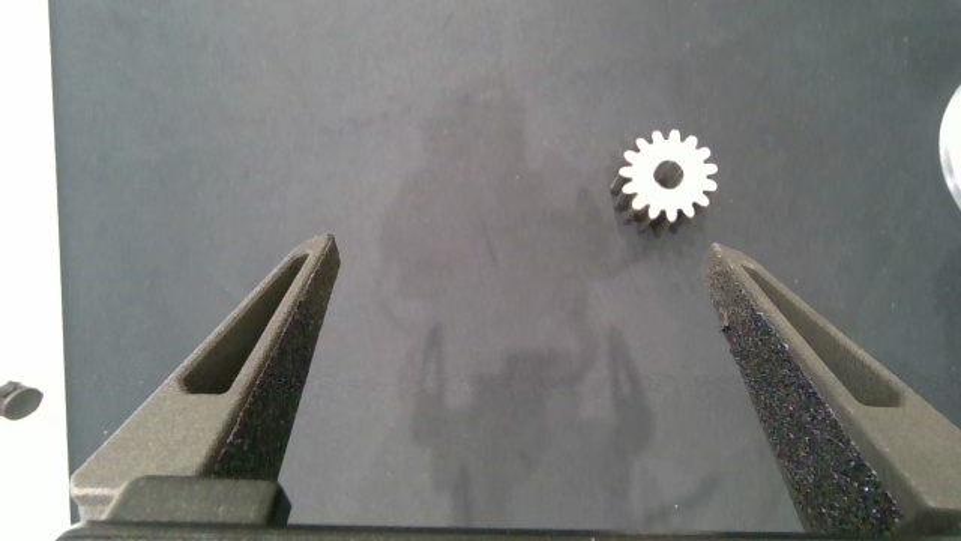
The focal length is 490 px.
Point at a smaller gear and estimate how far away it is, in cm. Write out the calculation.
Position in the image: (668, 173)
Edges: (635, 152), (694, 211)
Apparent size = √((694 - 635)² + (211 - 152)²) = 83 px
Real size ≈ 4.3 cm
Depth = focal length · real size / apparent size = 490 · 4.3 / 83 = 25.4 cm
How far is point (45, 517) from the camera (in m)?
0.293
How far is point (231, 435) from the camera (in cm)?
7.1
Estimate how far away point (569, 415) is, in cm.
27.5
